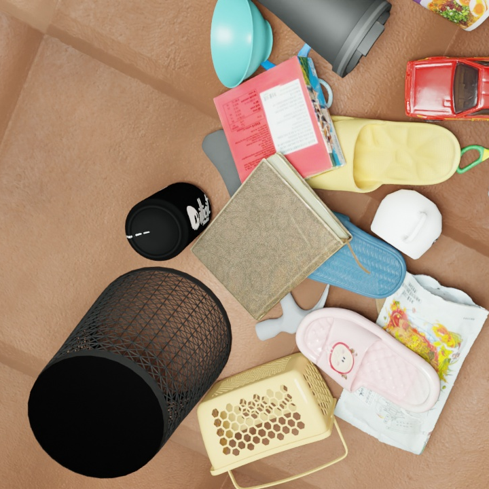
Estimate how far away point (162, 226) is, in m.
0.788
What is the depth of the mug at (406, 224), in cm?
82.4
